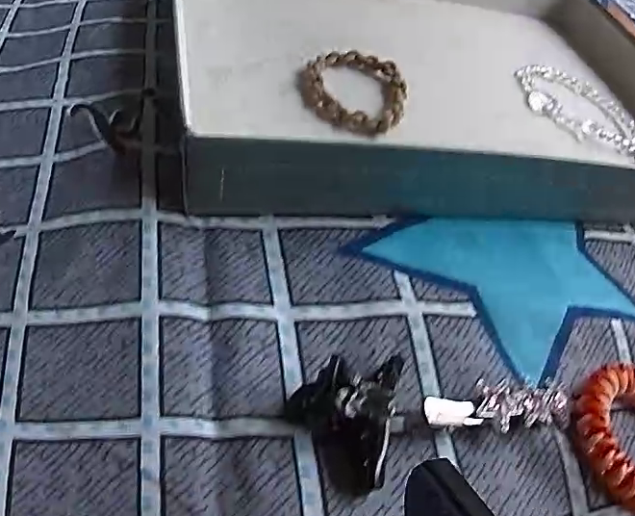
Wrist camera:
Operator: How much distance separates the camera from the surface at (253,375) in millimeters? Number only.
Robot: 170
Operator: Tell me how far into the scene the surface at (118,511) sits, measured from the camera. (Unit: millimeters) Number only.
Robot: 137
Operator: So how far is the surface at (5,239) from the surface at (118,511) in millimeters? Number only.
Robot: 109
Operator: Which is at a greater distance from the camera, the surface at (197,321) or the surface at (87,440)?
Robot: surface at (197,321)
